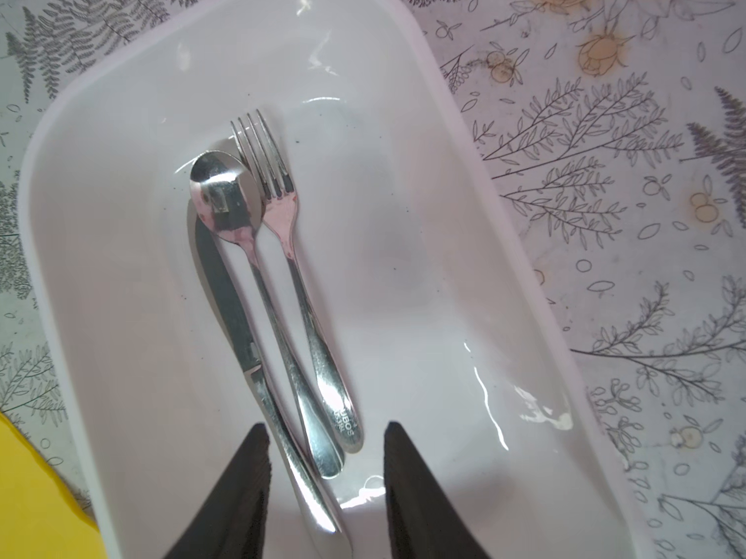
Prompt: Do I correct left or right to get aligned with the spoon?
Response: Measured against the claw, the spoon lies left.

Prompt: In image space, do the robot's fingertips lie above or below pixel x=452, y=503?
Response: In the picture, the robot's fingertips are above pixel x=452, y=503.

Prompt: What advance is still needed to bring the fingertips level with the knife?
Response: In the pointing direction, the distance still to close between the jaws and the knife is 3.5 cm.

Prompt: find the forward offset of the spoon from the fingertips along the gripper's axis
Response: Along where the gripper points, the separation between its tips and the spoon is 9.6 cm.

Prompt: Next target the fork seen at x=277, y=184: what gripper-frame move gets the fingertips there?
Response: My fingers reach the fork once I move 2.5 cm left, 3.8 cm up and 11.5 cm forward.

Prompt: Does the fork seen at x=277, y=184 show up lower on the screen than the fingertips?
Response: No.

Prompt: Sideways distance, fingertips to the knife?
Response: Laterally, the knife lies away from the gripper tips by 0.2 cm left.

